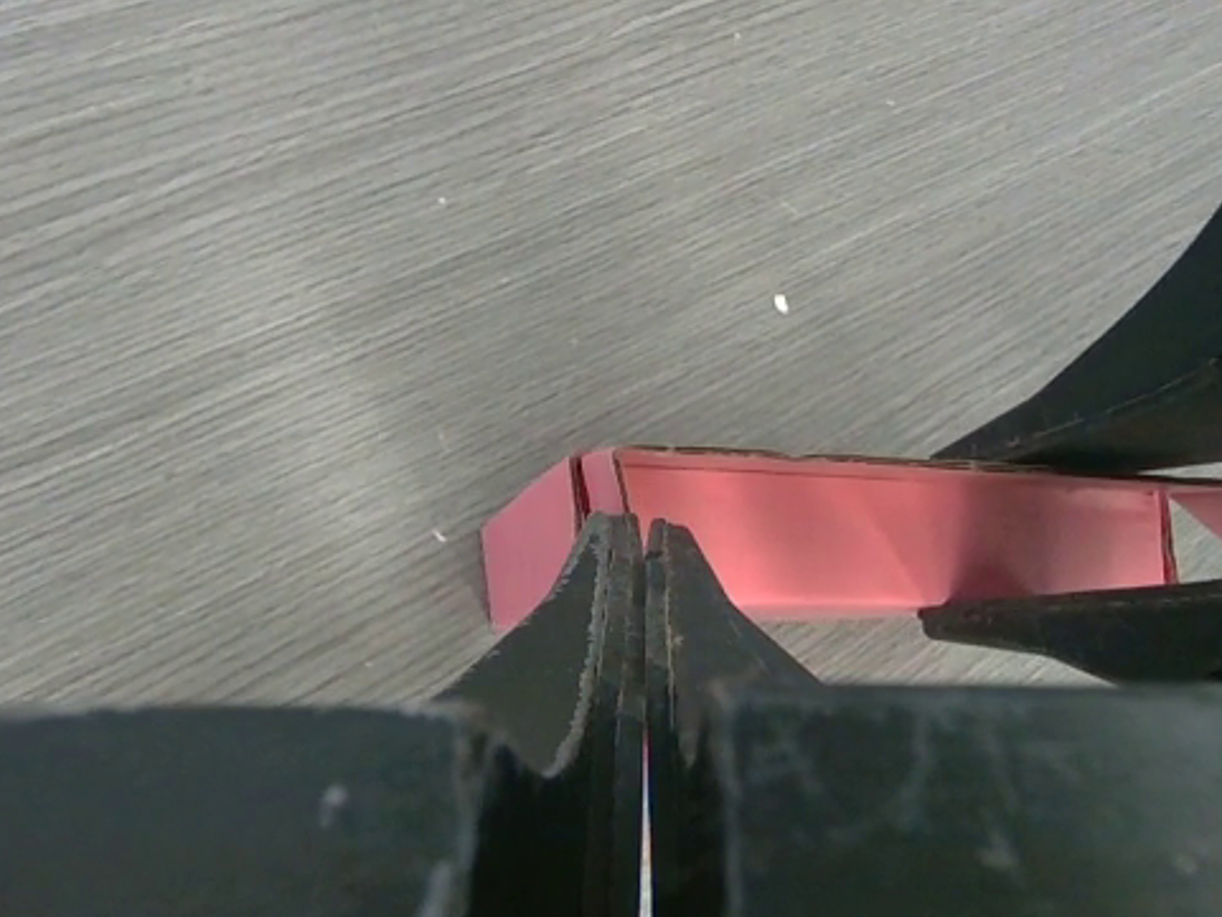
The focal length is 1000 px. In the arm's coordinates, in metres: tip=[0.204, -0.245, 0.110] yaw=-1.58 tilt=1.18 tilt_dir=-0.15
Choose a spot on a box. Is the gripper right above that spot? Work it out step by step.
Box: pixel (867, 534)
Spot straight below the gripper: (642, 549)
Error right in the picture ≈ 0.048 m
Error up in the picture ≈ 0.007 m
Picture right, in the arm's axes = (cos(yaw), sin(yaw)) = (cos(-1.58), sin(-1.58)) = (-0.009, -1.000)
Picture up, in the arm's axes = (-sin(yaw), cos(yaw)) = (1.000, -0.009)
Move = error right × picture right + error up × picture up = 0.048 × (-0.009, -1.000) + 0.007 × (1.000, -0.009) = (0.007, -0.048) m
Goal = tip + move = (0.204, -0.245) + (0.007, -0.048) = (0.211, -0.293) m
Distance to move = √(0.007² + (-0.048)²) = 0.049 m
Lined up (within 0.02 m)? 0.049 ≥ 0.02, so no
